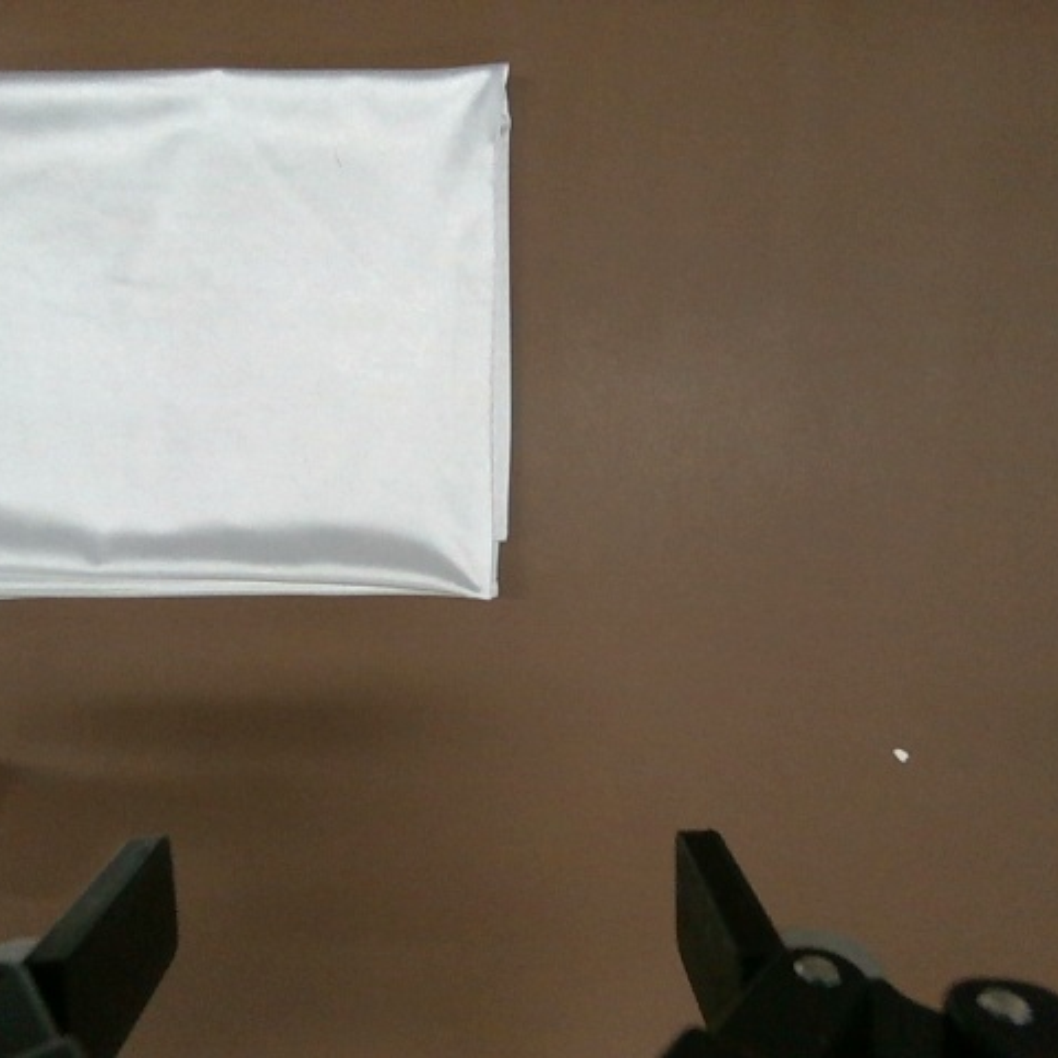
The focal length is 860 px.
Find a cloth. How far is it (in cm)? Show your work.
Position in the image: (122, 331)
Endpoints: (140, 74), (141, 595)
Span in the image = √((141 − 140)² + (595 − 74)²) = 521 px
True span ≈ 34.9 cm
Depth = focal length × true span ÷ span in the image = 860 × 34.9 ÷ 521 = 57.6 cm
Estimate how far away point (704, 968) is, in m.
0.13
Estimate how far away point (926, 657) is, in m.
0.58
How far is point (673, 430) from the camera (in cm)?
57.5
